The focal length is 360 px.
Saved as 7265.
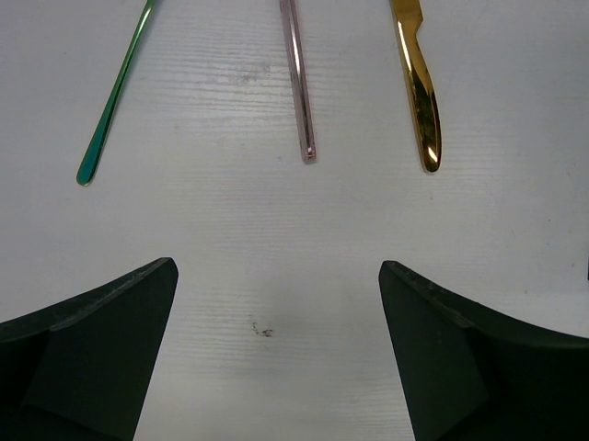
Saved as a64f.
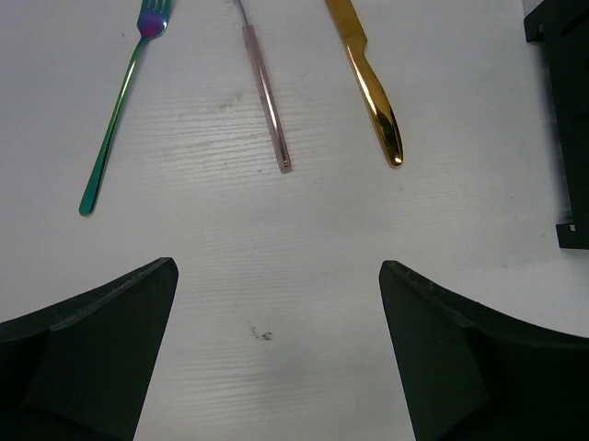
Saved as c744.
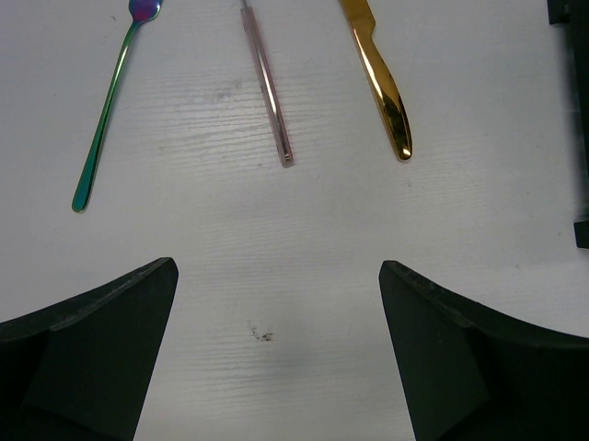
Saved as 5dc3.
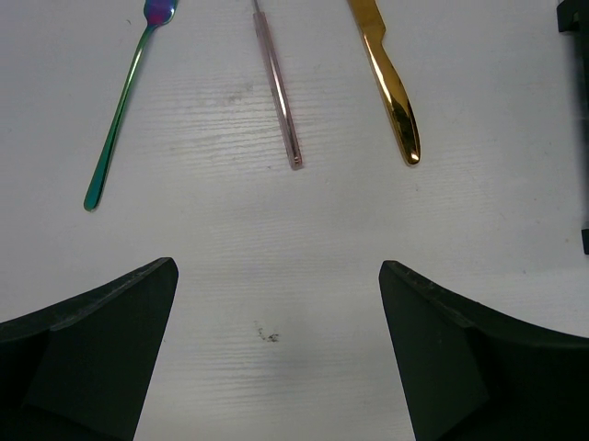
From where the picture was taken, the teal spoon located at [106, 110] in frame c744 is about 0.270 m away.
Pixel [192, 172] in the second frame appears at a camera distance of 0.284 m.
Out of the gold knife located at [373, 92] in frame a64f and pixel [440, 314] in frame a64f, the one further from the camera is the gold knife located at [373, 92] in frame a64f.
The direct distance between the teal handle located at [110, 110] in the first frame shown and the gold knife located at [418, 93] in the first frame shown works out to 0.216 m.
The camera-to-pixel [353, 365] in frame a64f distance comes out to 0.278 m.
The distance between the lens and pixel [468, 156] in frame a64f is 0.282 m.
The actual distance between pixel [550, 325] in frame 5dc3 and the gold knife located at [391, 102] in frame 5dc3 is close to 0.204 m.
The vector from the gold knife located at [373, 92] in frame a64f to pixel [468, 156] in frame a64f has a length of 0.091 m.
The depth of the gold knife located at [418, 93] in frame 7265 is 0.246 m.
